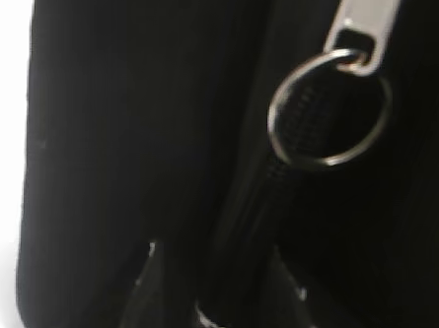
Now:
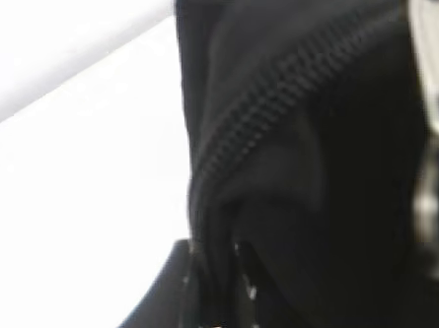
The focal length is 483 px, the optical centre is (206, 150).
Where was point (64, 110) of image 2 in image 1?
out of view
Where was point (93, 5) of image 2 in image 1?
out of view
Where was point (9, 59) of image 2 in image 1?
out of view
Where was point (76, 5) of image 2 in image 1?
out of view
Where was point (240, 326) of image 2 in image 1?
on the gripper
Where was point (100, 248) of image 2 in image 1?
out of view
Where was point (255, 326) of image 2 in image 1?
on the gripper
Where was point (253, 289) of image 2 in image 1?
on the gripper
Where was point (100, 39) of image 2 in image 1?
out of view
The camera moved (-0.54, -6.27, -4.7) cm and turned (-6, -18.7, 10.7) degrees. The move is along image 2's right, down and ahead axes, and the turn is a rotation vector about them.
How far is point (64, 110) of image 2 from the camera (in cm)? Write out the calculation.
Match in image 1: out of view, so can't triangulate
Depth by eye ≈ 38.0 cm
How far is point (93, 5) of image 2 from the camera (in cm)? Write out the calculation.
Match in image 1: out of view, so can't triangulate
Depth by eye ≈ 46.2 cm
